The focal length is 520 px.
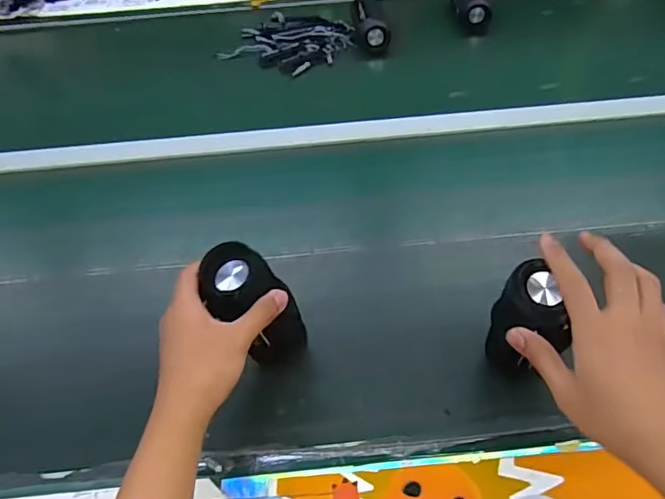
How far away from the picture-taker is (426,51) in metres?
1.086

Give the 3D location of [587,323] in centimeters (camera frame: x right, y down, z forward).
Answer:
(19.4, 5.6, 38.8)

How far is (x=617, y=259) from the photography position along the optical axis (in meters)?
0.409

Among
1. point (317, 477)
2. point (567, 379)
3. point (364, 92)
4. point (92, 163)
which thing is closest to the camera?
point (567, 379)

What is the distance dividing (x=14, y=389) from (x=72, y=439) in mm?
99

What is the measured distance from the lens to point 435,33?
3.623 feet

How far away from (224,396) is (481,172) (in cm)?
67.8

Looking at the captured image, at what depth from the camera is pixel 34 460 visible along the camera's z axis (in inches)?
26.80

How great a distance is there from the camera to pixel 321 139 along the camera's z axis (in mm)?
935

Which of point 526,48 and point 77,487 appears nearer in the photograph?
point 77,487

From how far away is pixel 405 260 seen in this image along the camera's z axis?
0.708m

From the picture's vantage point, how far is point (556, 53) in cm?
105.6

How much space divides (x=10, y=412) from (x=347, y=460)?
442mm

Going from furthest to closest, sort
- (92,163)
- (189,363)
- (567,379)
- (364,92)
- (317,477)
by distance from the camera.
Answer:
(364,92)
(92,163)
(317,477)
(189,363)
(567,379)

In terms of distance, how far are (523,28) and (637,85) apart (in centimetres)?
26.2

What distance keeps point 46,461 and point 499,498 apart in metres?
0.561

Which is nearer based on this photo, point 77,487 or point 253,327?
point 253,327

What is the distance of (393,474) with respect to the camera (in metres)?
0.495

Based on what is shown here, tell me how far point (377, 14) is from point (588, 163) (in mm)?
519

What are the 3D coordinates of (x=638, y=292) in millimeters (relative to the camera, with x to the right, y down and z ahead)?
(237, 33, 395)

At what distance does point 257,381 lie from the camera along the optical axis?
58.1cm

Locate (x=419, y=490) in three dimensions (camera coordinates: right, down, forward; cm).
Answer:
(8.1, 22.2, 48.3)

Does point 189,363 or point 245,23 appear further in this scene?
point 245,23
